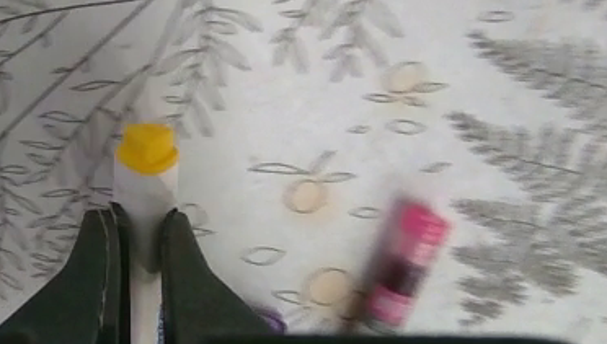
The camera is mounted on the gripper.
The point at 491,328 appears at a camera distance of 18.4cm.
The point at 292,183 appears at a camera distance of 16.2cm.
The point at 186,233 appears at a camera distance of 12.6cm.
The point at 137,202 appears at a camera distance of 13.4cm.
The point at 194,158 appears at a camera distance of 15.7cm.
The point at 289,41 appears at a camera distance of 15.1cm.
